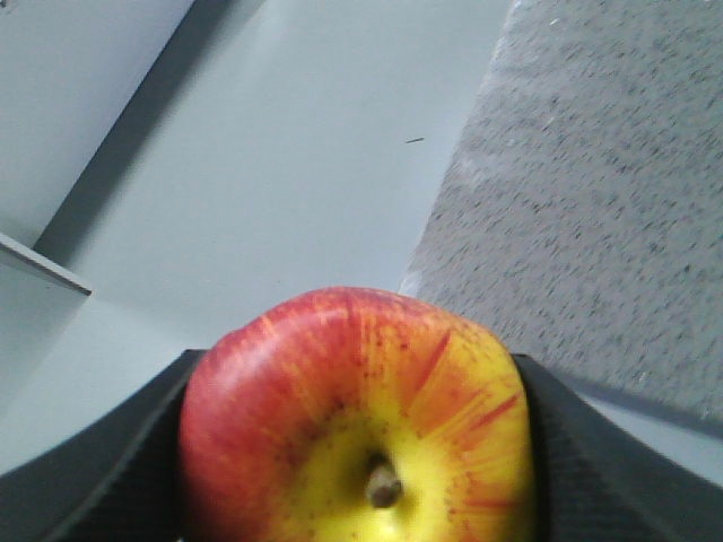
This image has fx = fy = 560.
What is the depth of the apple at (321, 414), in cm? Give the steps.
Actual size ≈ 5.7 cm
Edge pixels: (181, 414), (528, 414)
Size in the image = 528 - 181 = 347 px
Depth = focal length · actual size / size in the image = 560 · 5.7 / 347 = 9.2 cm
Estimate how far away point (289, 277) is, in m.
1.356
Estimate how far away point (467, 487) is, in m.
0.086
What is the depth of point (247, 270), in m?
1.402
